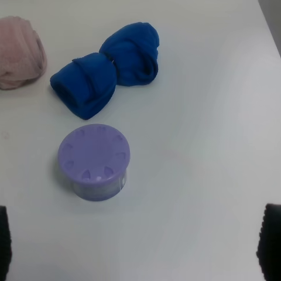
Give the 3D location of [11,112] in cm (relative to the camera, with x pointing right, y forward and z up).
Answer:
(-17.6, 48.4, 3.8)

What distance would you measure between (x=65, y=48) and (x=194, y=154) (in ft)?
0.909

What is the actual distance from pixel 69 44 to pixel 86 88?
152mm

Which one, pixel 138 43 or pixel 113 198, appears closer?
pixel 113 198

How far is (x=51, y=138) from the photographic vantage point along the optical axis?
457mm

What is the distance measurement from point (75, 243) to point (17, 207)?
82 millimetres

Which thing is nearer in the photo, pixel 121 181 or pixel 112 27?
pixel 121 181

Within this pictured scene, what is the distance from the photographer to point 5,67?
465 millimetres

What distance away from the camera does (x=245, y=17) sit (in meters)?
0.627

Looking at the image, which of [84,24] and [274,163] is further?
[84,24]

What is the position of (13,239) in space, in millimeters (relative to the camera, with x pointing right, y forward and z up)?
(-135, 377, -104)

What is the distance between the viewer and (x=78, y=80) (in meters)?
0.456

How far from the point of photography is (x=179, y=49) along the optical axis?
1.877ft

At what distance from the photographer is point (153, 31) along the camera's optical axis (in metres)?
0.524

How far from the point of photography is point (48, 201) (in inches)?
15.89

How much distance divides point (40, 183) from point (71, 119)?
0.103m

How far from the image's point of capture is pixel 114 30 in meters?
0.601
